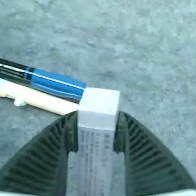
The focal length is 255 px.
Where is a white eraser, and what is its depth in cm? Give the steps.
Position in the image: (96, 145)
Opposite edges: (78, 146), (113, 149)
Size in pixels = √((113 - 78)² + (149 - 146)²) = 35 px
Actual size ≈ 1.6 cm
Depth = focal length × actual size / size in pixels = 255 × 1.6 / 35 = 11.7 cm
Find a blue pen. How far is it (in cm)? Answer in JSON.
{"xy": [8, 71], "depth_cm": 19.0}
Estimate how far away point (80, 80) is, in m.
0.20
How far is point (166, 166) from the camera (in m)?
0.09
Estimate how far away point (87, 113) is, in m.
0.11
